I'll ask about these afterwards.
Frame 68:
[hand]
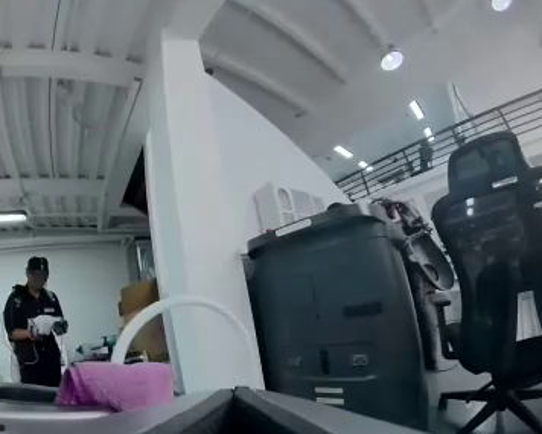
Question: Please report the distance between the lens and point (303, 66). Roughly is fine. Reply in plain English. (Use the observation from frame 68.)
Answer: 18 ft.

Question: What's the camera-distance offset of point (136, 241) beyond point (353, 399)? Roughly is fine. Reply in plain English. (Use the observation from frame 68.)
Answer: Around 6 ft deeper.

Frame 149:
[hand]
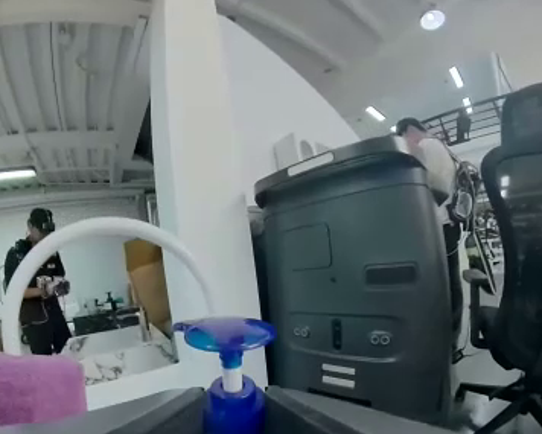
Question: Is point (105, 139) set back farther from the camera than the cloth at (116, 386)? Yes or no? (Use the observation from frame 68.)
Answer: yes

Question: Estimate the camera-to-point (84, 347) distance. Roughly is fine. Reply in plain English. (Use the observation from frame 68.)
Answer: It's roughly 4 ft from the lens.

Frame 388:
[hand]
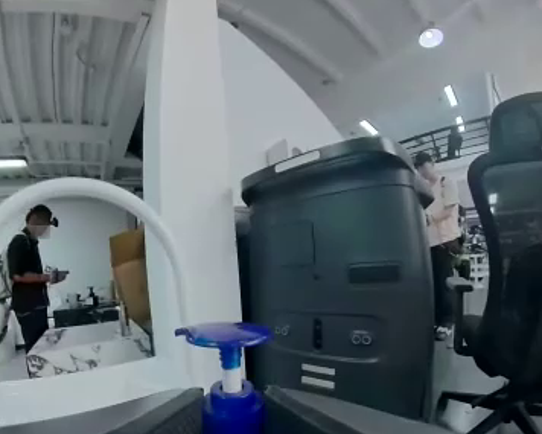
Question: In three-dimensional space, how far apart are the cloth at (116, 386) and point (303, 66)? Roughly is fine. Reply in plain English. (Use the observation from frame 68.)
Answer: approx 22 ft

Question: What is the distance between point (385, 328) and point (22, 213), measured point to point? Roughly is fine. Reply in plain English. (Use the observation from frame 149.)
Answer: About 15 ft.

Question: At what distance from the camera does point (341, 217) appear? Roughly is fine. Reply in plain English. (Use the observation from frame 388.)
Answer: Roughly 2 ft.

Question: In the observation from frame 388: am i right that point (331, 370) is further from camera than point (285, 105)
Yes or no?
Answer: no

